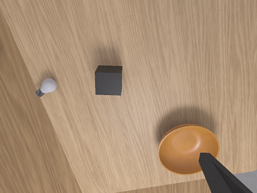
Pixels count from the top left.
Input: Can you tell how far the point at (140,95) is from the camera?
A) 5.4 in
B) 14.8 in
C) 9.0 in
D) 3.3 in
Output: B
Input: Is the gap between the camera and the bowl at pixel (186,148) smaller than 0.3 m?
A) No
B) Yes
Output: A
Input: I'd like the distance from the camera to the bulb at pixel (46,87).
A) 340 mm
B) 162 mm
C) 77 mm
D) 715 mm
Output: A
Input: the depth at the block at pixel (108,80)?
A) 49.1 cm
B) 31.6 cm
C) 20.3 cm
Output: B
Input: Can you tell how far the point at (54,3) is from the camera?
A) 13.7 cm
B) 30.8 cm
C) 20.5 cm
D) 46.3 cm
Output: B
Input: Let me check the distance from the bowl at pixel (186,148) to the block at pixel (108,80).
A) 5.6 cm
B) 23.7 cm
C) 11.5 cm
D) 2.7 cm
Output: B
